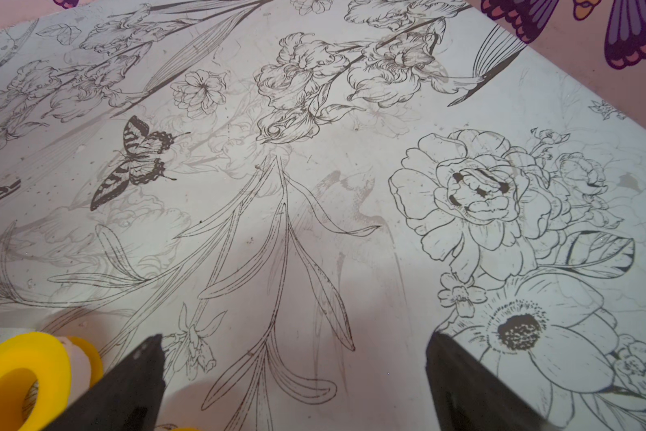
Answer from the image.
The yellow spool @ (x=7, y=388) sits 16.0 cm from the gripper's fingertips.
